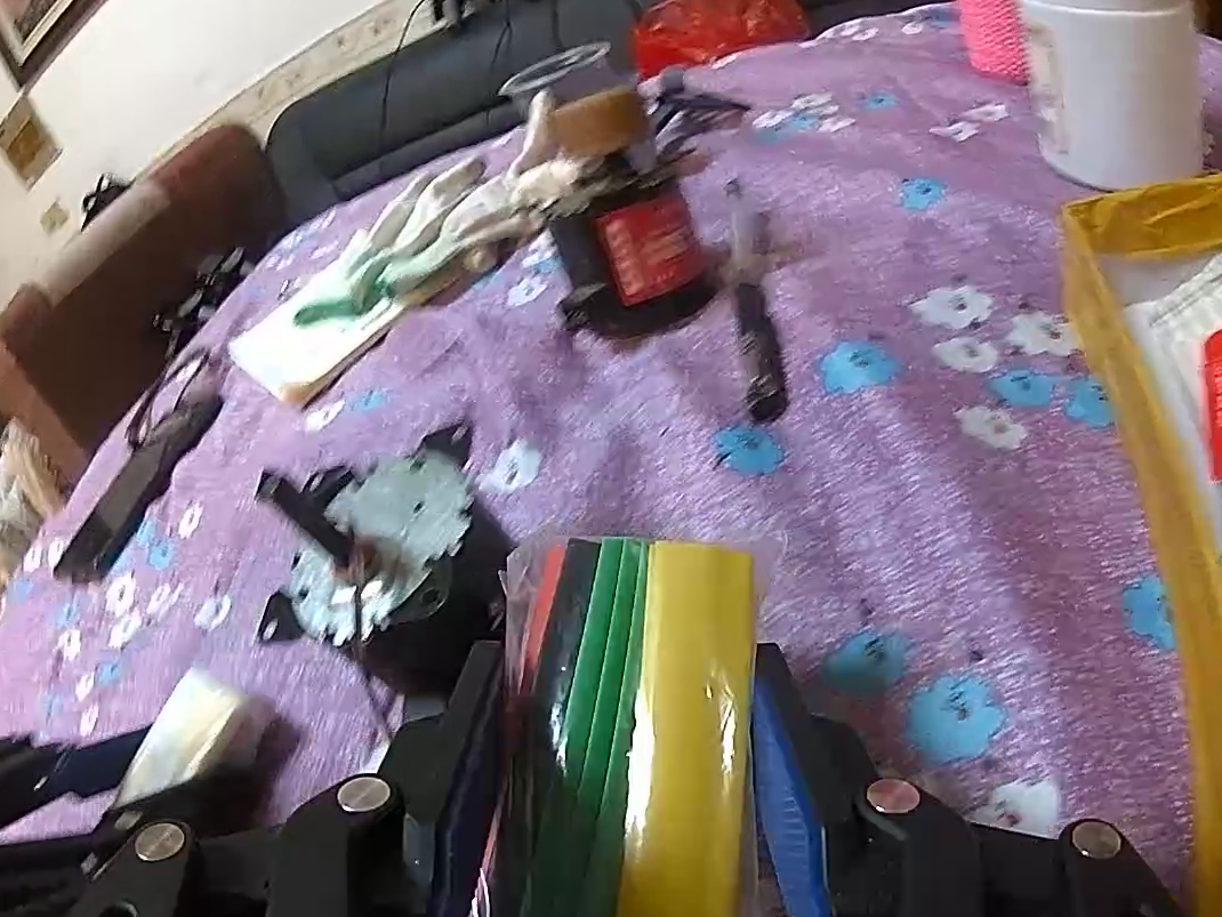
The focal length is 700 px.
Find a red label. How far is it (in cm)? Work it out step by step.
Pixel: (651, 243)
Endpoints: (636, 203), (667, 292)
Size in the image = √((667 - 636)² + (292 - 203)²) = 94 px
Actual size ≈ 3.5 cm
Distance = focal length · actual size / size in the image = 700 · 3.5 / 94 = 26.1 cm
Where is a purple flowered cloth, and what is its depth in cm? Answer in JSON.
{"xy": [962, 594], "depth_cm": 15.0}
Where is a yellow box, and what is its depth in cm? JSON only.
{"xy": [1108, 233], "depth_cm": 16.9}
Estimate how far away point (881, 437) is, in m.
0.191
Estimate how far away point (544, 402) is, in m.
0.264
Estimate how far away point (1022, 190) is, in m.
0.252
